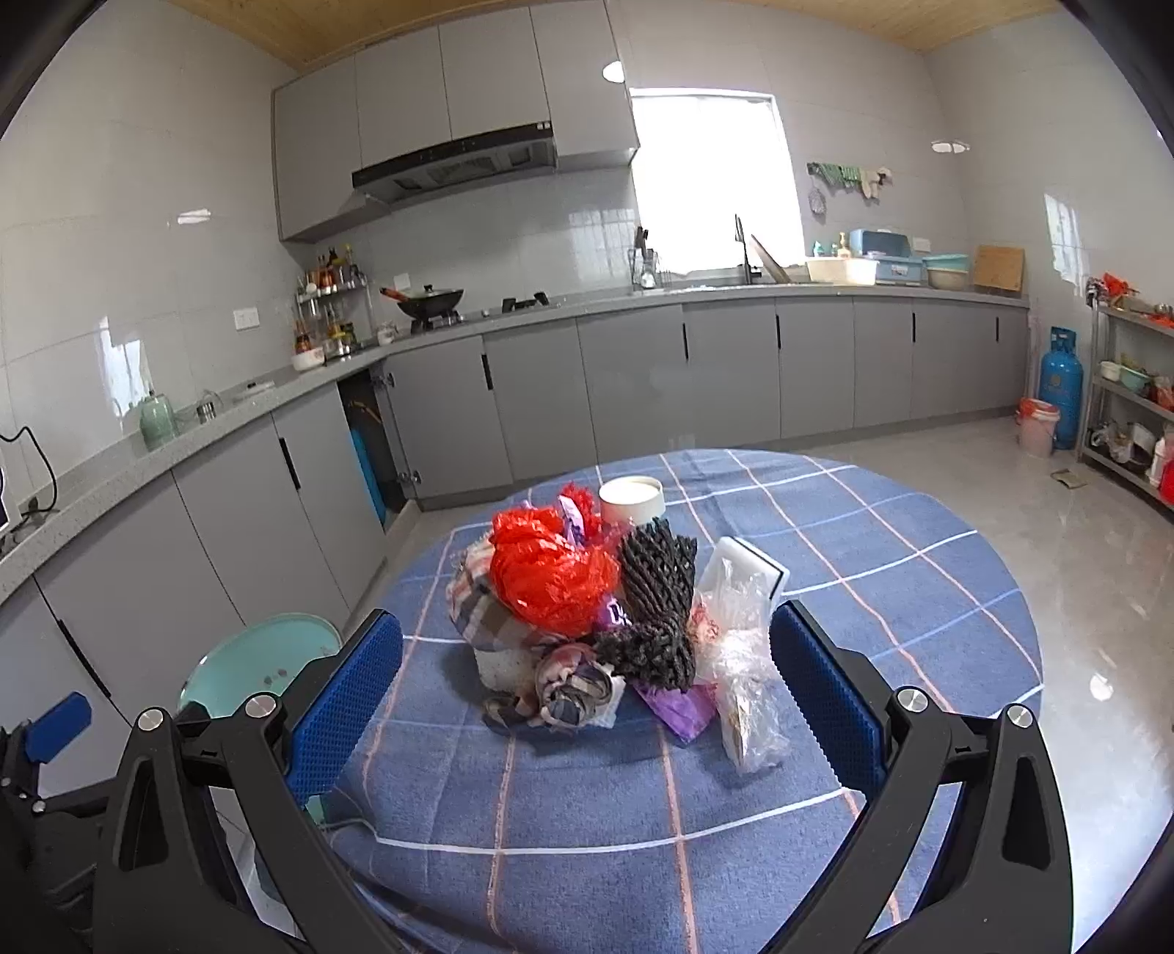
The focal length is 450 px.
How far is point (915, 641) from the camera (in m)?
0.244
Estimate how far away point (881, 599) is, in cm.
29.4
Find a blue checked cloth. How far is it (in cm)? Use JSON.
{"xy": [881, 573], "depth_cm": 32.1}
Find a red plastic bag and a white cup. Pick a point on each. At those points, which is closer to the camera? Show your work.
Red plastic bag: pixel (547, 569), depth: about 23.2 cm
White cup: pixel (632, 500), depth: about 35.1 cm
Comparison: 23.2 < 35.1
Closer to the camera: red plastic bag
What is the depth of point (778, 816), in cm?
16.5
